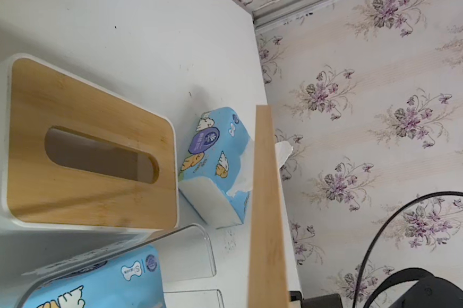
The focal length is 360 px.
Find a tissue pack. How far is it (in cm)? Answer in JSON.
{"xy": [218, 143], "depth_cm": 48.3}
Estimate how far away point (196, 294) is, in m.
0.48
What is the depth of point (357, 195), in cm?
86.9
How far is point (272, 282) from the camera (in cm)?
9.0
